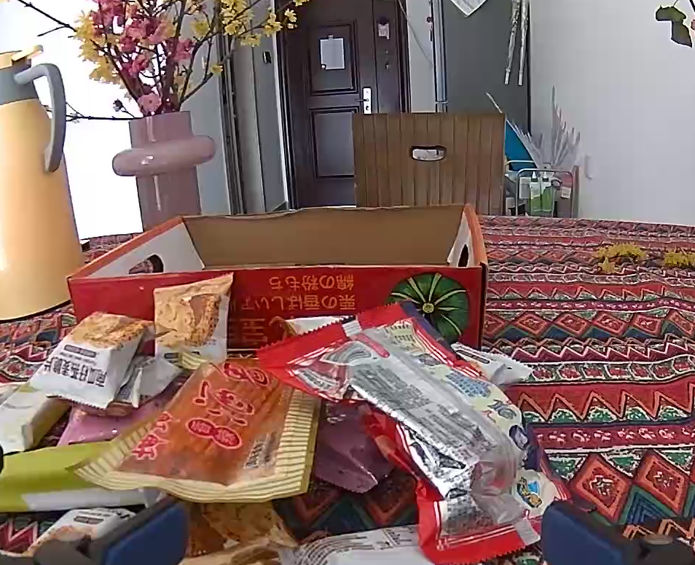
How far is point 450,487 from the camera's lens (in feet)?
0.63

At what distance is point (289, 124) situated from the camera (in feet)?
16.11

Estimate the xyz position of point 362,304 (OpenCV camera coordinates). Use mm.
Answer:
(10, 15, 369)

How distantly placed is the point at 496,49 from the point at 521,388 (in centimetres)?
310.2

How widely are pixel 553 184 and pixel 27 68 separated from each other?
6.669 feet

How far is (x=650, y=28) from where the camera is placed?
1.23 meters

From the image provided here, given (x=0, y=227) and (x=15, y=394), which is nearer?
(x=15, y=394)

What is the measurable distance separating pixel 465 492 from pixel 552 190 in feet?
6.63

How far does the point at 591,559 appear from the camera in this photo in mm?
91

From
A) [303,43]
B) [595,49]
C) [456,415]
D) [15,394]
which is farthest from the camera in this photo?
[303,43]

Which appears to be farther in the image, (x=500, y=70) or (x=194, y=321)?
(x=500, y=70)

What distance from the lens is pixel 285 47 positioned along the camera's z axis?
4685 millimetres

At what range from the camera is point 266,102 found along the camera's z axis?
4.33m

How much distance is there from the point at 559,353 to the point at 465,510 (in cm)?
22.1

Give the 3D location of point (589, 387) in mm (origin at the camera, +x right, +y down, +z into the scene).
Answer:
(159, 65, 327)

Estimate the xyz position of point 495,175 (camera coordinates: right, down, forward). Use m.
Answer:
(0.370, -0.280, 1.327)

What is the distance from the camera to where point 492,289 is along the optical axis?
1.683 feet

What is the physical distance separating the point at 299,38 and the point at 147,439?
5.04m

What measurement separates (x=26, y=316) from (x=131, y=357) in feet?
1.16

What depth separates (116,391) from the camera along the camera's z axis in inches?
10.89

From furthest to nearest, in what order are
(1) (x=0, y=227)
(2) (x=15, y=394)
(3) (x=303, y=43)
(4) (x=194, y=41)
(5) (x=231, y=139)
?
(3) (x=303, y=43) > (5) (x=231, y=139) > (4) (x=194, y=41) > (1) (x=0, y=227) > (2) (x=15, y=394)

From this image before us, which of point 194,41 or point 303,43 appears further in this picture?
point 303,43

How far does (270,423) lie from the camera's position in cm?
24.0
